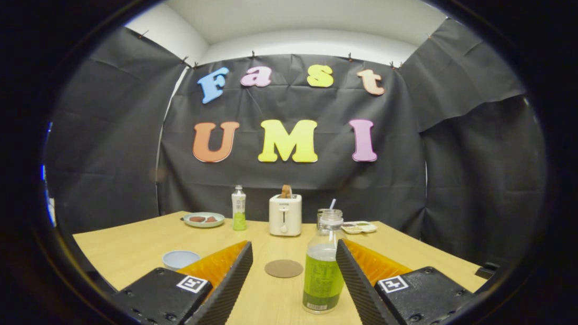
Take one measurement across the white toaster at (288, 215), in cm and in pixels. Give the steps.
Real span ≈ 12.3 cm
Endpoints: (268, 215), (301, 215)
Span in the image = 301 - 268 = 33 px
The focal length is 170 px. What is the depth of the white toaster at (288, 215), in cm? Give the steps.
Distance from the camera = focal length * real span / span in the image = 170 * 12.3 / 33 = 63.4 cm
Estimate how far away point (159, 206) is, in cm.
88.8
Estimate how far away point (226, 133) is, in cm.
96.6
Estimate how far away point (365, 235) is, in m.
0.61
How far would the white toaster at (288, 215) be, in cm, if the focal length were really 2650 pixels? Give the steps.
Distance from the camera = focal length * real span / span in the image = 2650 * 12.3 / 33 = 987.7 cm
